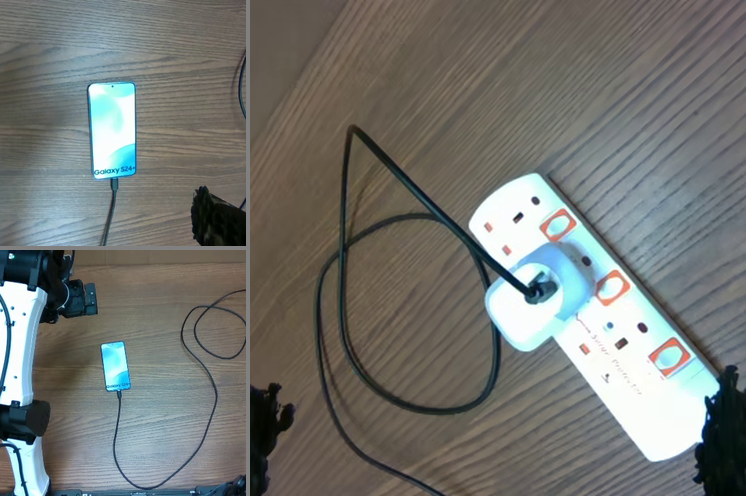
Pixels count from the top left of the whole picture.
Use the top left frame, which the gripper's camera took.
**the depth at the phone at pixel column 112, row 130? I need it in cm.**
35.7 cm.

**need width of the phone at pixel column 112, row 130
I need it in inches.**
2.9 in.

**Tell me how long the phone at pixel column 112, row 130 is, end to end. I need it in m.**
0.156 m.

